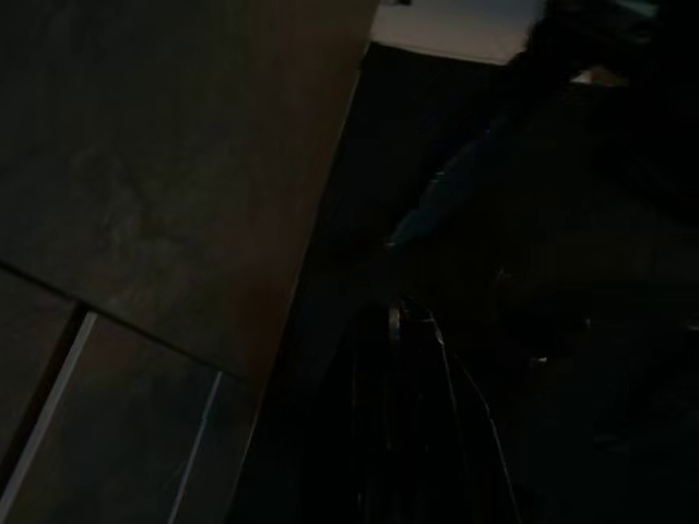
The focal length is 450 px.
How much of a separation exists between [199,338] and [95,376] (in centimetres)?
14.7

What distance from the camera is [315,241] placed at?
84.4cm

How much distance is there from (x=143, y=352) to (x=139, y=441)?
0.074 meters

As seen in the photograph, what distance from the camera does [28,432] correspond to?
216 millimetres

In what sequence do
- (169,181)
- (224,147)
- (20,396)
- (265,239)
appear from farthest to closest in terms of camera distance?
(265,239) → (224,147) → (169,181) → (20,396)

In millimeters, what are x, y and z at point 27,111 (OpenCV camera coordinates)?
(-132, -60, 181)

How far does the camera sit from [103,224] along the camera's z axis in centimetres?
24.0

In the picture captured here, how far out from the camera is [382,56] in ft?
3.338

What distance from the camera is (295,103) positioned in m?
0.564

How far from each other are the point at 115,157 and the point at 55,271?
6.9cm

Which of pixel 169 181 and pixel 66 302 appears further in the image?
pixel 169 181

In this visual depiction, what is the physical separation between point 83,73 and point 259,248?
34.1 cm

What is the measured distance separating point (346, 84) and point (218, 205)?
1.955ft

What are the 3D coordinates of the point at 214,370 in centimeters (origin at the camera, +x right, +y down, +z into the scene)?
(-14.2, 11.9, 46.4)

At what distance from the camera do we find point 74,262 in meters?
0.224

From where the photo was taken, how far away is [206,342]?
1.400 feet

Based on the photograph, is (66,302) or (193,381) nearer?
(66,302)

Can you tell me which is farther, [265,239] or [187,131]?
[265,239]

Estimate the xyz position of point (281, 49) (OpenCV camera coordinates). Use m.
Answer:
(-0.072, -0.222, 0.467)

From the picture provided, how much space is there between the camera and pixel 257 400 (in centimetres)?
69.5

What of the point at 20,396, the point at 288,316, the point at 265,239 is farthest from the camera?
the point at 288,316

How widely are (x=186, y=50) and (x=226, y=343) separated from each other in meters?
0.307

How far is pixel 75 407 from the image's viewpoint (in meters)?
0.246
